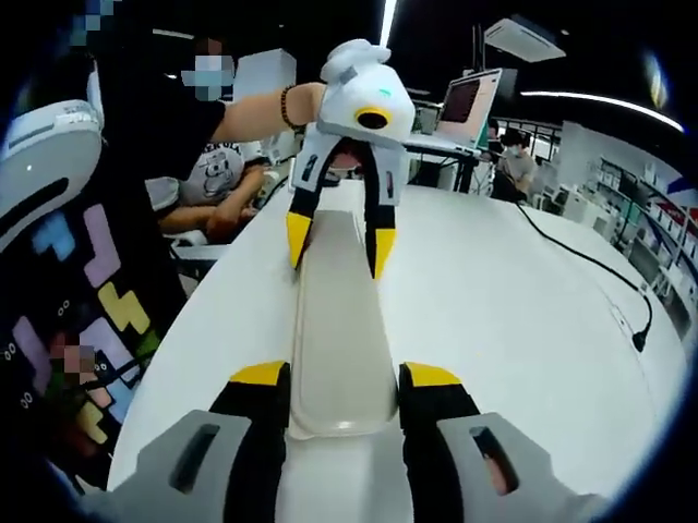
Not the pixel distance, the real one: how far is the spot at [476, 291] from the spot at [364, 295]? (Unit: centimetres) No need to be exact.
~14 cm
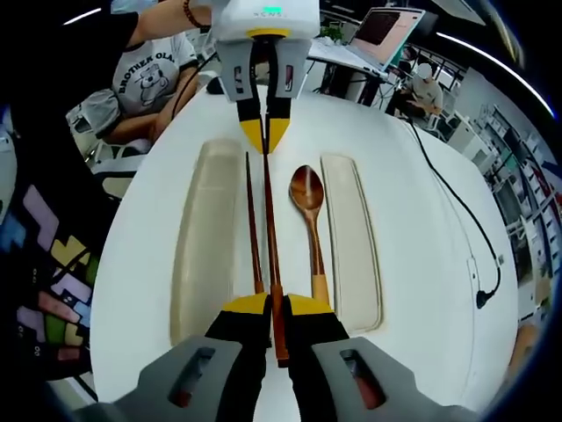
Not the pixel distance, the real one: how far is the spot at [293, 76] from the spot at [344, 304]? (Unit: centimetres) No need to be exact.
~22 cm
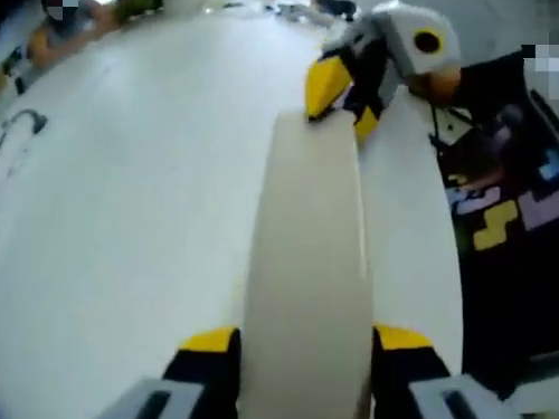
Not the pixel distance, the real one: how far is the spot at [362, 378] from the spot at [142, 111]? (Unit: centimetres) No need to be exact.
~31 cm
